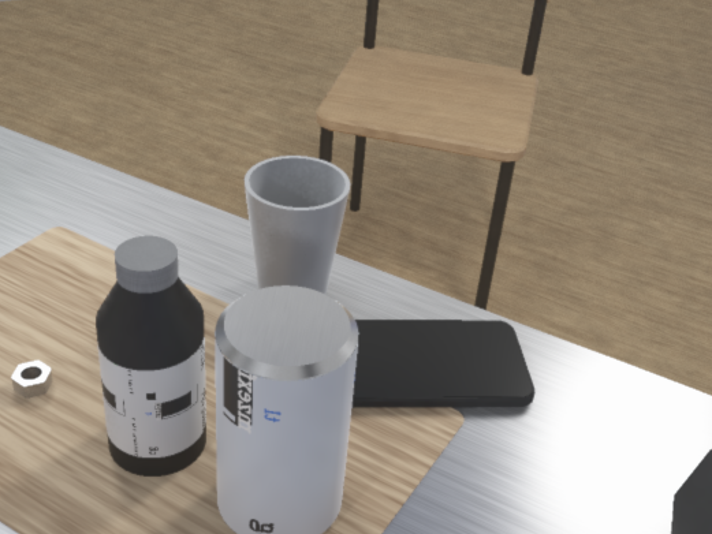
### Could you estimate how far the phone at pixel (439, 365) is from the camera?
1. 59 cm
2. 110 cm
1.

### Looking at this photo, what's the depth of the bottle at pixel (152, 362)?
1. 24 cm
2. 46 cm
2.

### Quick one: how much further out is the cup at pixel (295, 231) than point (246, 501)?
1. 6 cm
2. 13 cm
2.

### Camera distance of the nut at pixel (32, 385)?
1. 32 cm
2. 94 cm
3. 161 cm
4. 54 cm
4.

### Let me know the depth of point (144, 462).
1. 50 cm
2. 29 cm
1.

